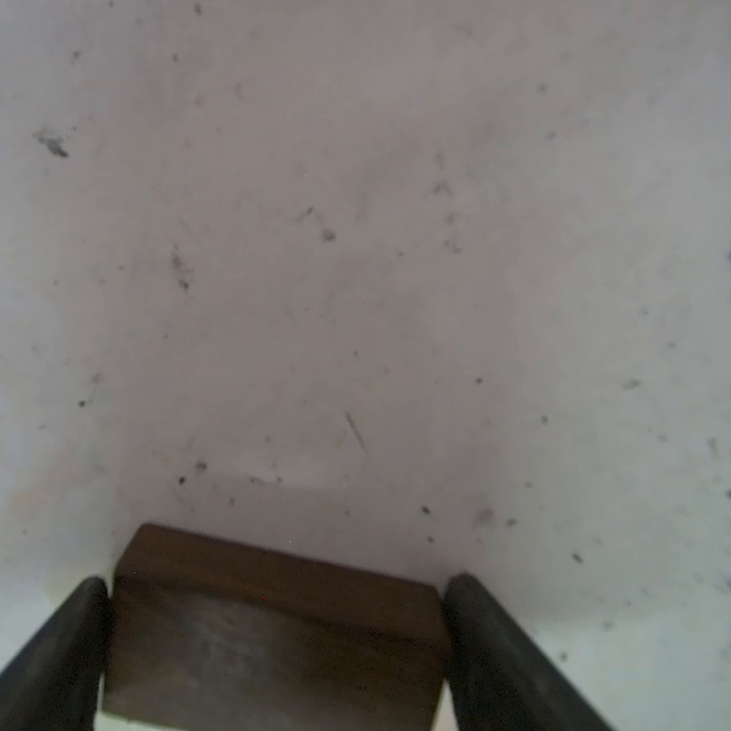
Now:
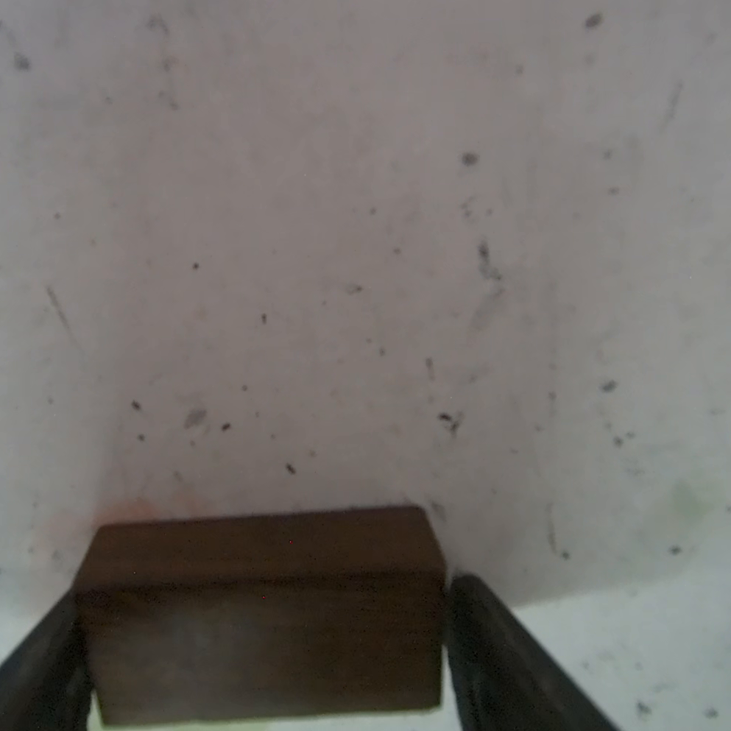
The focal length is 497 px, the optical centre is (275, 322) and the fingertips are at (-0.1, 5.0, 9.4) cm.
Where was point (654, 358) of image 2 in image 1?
out of view
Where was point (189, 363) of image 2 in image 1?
[475, 465]
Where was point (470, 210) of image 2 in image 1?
out of view
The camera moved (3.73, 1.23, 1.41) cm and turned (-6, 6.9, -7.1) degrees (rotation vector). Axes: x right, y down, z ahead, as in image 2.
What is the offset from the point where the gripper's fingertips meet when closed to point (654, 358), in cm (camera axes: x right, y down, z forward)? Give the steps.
In image 1: out of view, so can't triangulate
Depth by eye ≈ 8.2 cm
Right of the camera = (x − centre x) × depth / focal length = (654 − 275) × 8.2 / 497 = 6.3 cm
Down from the camera = (y − centre y) × depth / focal length = (358 − 322) × 8.2 / 497 = 0.6 cm
Offset = (right, down, depth) − fingertips = (6.3, 0.6, 8.2) − (-0.1, 5.0, 9.4) = (6.4, -4.4, -1.2) cm
Between the fingers? no
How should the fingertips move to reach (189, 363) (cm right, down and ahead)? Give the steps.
In image 1: (475, 465)
Lens distortion: small
Corrected for the turn = (475, 465) rotated by (6, -6.9, 7.1) degrees = (390, 424)
Shift in x = 390 − 189 = 201 px
Pixels from centre = 390 − 275 = 115 px
Depth = (focal length × move right − pixels from centre × move ahead) / shift = (497 × 3.73 − 115 × 1.41) / 201 = (1853.81 − 162.15) / 201 = 1691.66 / 201 = 8.4 cm
Right of the camera = (x − centre x) × depth / focal length = (189 − 275) × 8.4 / 497 = -1.5 cm
Down from the camera = (y − centre y) × depth / focal length = (363 − 322) × 8.4 / 497 = 0.7 cm
Offset = (right, down, depth) − fingertips = (-1.5, 0.7, 8.4) − (-0.1, 5.0, 9.4) = (-1.4, -4.3, -1.0) cm
Between the fingers? no
